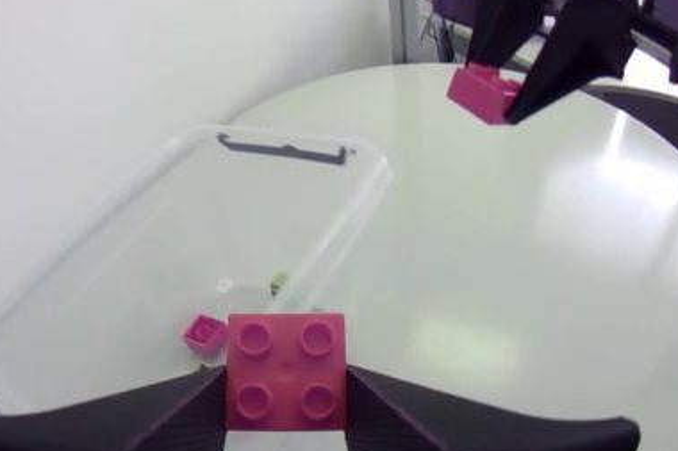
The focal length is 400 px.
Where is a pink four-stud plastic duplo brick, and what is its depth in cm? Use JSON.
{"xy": [286, 369], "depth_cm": 10.0}
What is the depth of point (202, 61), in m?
0.660
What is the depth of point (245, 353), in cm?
9.9
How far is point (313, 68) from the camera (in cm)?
95.7
